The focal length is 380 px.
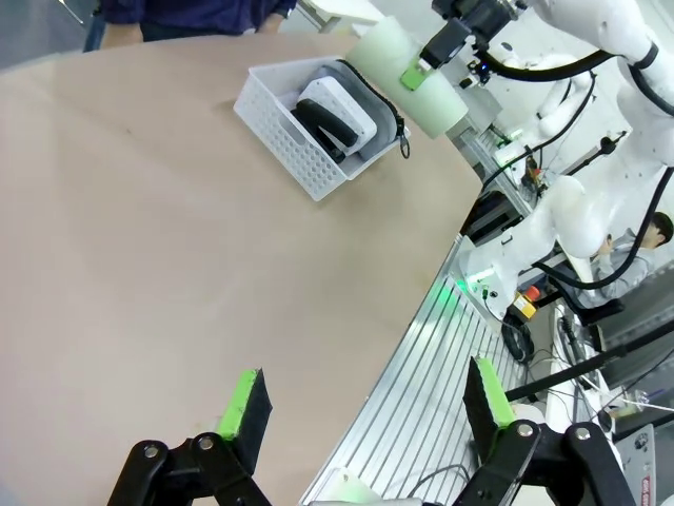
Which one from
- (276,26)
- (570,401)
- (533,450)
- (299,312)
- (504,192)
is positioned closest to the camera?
(533,450)

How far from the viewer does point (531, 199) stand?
91.26 inches

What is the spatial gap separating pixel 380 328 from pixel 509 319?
718 mm

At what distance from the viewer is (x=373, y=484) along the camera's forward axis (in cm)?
54.5

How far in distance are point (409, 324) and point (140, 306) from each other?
0.374 metres

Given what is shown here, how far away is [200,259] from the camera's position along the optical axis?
386 mm

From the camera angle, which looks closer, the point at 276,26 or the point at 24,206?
the point at 24,206

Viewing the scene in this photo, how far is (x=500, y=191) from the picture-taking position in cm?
243.6

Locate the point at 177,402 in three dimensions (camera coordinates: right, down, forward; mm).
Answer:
(-149, 116, 304)

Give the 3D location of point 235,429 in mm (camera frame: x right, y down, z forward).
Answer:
(-31, 45, 100)

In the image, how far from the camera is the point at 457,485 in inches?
25.81

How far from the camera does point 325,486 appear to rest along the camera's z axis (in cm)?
49.4

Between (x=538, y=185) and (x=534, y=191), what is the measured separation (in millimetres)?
152

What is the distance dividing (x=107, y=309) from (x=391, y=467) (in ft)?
1.656

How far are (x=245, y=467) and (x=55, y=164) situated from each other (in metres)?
0.389

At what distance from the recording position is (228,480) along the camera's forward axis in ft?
0.261

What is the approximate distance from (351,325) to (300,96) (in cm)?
39.3

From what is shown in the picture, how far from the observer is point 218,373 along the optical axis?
1.126 ft

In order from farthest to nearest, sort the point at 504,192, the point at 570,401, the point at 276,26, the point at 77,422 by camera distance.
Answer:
the point at 504,192
the point at 570,401
the point at 276,26
the point at 77,422

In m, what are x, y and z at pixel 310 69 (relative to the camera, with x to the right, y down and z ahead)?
(-0.060, -0.356, 0.601)

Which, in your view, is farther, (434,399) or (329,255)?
(434,399)

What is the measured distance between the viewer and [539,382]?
24.50 inches

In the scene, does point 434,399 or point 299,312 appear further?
point 434,399
